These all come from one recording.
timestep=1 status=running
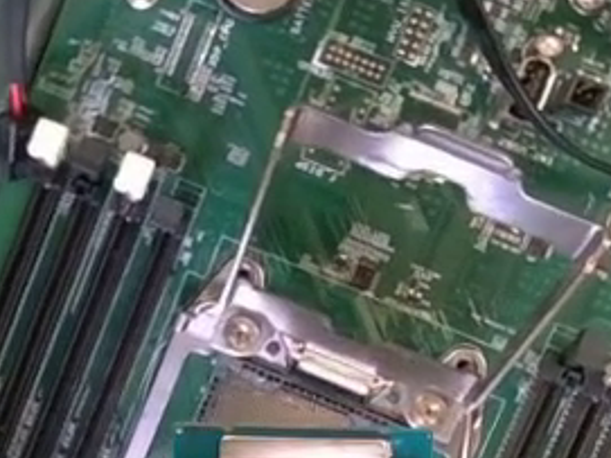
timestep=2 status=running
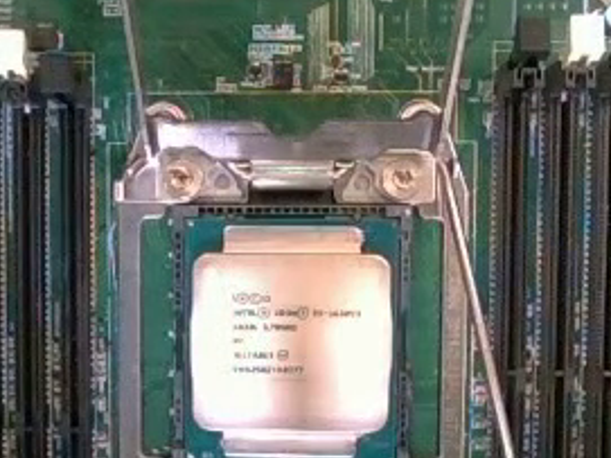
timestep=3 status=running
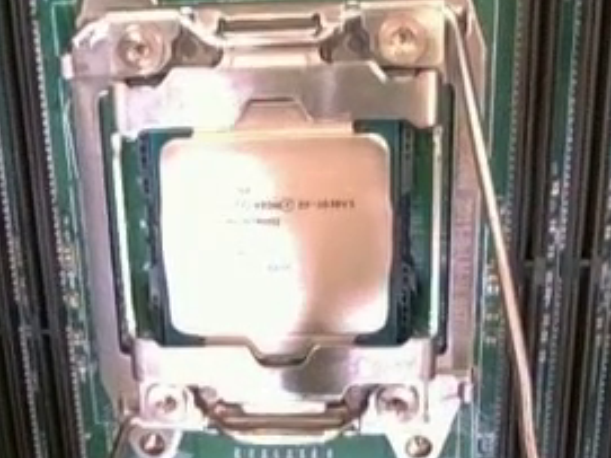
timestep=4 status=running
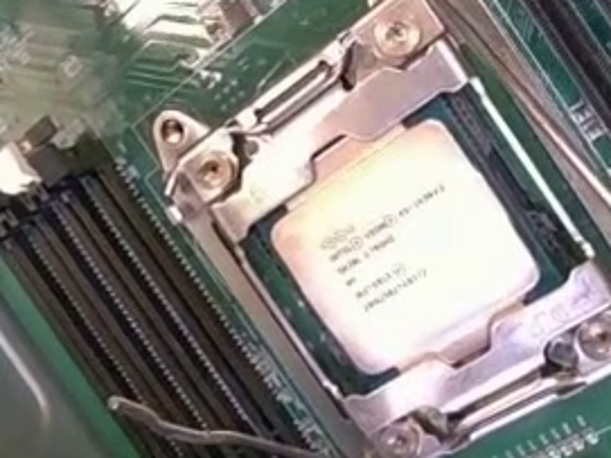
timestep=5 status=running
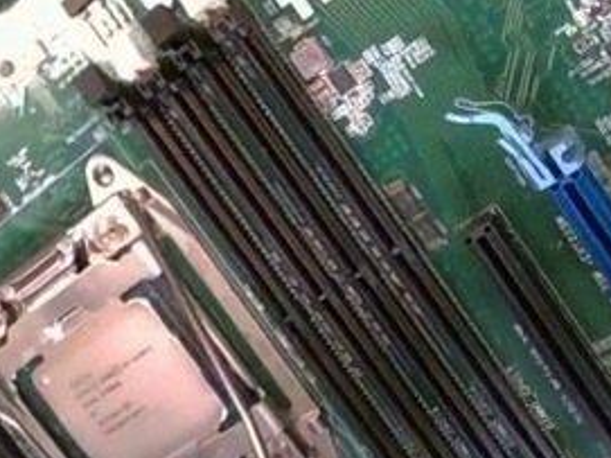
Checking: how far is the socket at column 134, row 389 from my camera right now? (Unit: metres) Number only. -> 0.222
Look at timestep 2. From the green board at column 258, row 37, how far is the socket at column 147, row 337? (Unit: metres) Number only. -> 0.071
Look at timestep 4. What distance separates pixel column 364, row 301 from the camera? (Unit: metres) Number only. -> 0.184
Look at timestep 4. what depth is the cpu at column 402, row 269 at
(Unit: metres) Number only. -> 0.180
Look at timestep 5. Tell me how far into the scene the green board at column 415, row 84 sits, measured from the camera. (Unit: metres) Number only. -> 0.199
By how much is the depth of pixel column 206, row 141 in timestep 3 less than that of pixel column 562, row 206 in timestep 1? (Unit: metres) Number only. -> 0.048
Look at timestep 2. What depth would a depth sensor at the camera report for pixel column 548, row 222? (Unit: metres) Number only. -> 0.198
